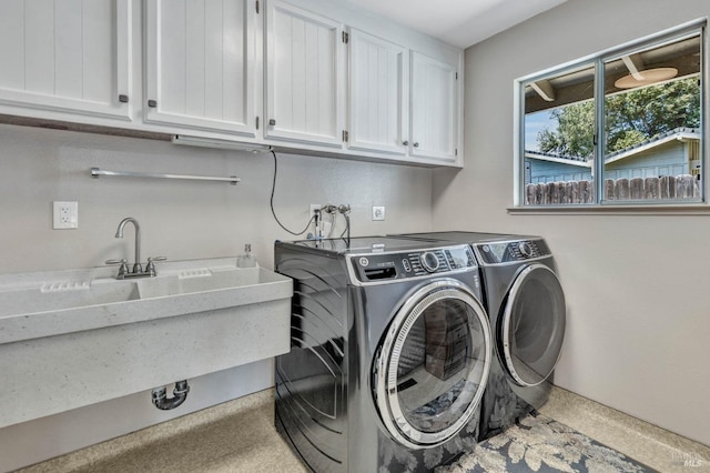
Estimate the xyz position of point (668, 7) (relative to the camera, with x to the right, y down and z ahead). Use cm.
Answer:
(155, -113, 171)

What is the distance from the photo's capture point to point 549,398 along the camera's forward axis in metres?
2.15

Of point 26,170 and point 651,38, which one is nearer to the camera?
point 26,170

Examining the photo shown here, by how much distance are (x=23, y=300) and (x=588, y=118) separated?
9.87 ft

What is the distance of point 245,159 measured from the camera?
202 cm

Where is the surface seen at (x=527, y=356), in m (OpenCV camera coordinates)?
(0.94, 0.66, 1.89)

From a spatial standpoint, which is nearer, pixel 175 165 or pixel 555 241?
pixel 175 165

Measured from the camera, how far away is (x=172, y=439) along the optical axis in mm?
1772

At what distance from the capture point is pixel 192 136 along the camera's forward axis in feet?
5.20

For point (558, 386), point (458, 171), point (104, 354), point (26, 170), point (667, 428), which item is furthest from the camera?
point (458, 171)

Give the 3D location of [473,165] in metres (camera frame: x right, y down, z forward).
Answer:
(0.90, -0.54, 2.64)

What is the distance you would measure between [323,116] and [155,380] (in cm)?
149

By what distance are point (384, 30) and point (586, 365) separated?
2386 mm

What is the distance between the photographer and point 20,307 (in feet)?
4.61

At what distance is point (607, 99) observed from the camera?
6.59 feet

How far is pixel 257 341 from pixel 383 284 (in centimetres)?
60

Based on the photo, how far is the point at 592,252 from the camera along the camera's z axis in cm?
202

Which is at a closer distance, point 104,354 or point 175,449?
point 104,354

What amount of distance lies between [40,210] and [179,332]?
894 mm

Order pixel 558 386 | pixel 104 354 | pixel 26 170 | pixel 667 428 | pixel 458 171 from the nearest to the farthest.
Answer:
pixel 104 354 < pixel 26 170 < pixel 667 428 < pixel 558 386 < pixel 458 171

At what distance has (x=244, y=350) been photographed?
1.44m

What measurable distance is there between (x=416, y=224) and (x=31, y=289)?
2.37m

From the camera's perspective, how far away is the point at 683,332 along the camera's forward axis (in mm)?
1710
